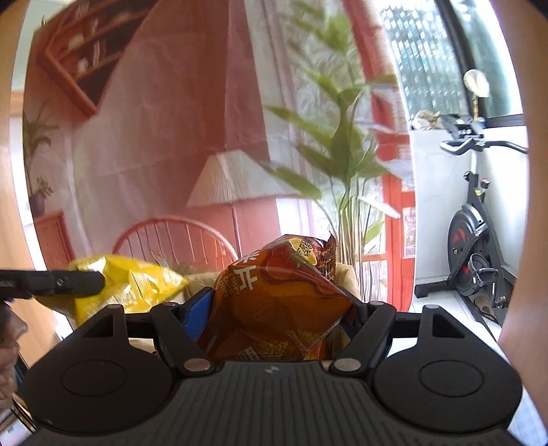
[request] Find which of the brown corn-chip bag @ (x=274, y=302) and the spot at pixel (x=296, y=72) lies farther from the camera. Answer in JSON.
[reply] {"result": "spot at pixel (x=296, y=72)"}
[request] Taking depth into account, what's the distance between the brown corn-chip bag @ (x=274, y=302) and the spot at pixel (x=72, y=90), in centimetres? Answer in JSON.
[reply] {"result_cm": 85.2}
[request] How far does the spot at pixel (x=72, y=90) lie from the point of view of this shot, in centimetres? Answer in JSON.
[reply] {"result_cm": 51.2}
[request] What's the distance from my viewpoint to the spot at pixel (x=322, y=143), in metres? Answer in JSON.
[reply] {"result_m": 0.583}
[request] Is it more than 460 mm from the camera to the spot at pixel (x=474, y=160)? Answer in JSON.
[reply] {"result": true}
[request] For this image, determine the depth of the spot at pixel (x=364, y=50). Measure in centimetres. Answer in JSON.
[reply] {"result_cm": 52.0}
